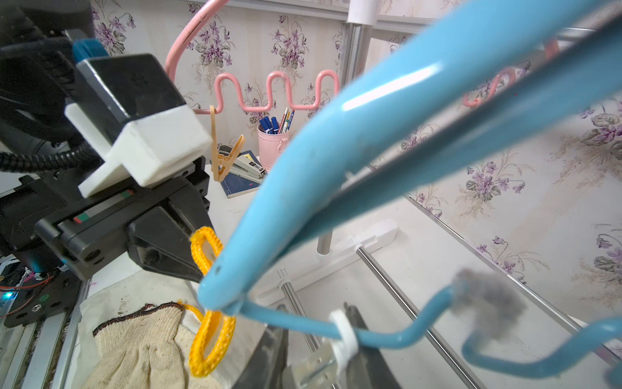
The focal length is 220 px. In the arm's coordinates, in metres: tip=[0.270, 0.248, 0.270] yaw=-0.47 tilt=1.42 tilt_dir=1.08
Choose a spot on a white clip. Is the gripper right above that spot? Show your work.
White clip: at (346, 346)
Going straight down, the gripper lands at: (314, 317)
Offset right in the image ≈ 0.009 m
Offset up in the image ≈ -0.017 m
Image right, in the arm's axes = (cos(yaw), sin(yaw)) = (cos(-0.47), sin(-0.47)) = (0.892, -0.453)
Image up, in the arm's axes = (-sin(yaw), cos(yaw)) = (0.453, 0.892)
Move = offset right · image right + offset up · image up = 0.009 · (0.892, -0.453) + (-0.017) · (0.453, 0.892) = (0.000, -0.019) m
Target = tip + move = (0.270, 0.248) + (0.000, -0.019) = (0.270, 0.229) m
Length of the move = √(0.000² + (-0.019)²) = 0.019 m
Lined up (within 0.02 m)? 0.019 < 0.02, so yes
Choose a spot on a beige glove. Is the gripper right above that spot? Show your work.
Beige glove: at (141, 361)
Going straight down, the gripper lands at: (314, 317)
Offset right in the image ≈ -0.184 m
Offset up in the image ≈ 0.055 m, ignoring height (the point only appears below the landing spot because of the viewpoint)
Image right, in the arm's axes = (cos(yaw), sin(yaw)) = (cos(-0.47), sin(-0.47)) = (0.892, -0.453)
Image up, in the arm's axes = (-sin(yaw), cos(yaw)) = (0.453, 0.892)
Move = offset right · image right + offset up · image up = -0.184 · (0.892, -0.453) + 0.055 · (0.453, 0.892) = (-0.139, 0.132) m
Target = tip + move = (0.270, 0.248) + (-0.139, 0.132) = (0.131, 0.380) m
Length of the move = √((-0.139)² + 0.132²) = 0.192 m
Lined up (within 0.02 m)? 0.192 ≥ 0.02, so no
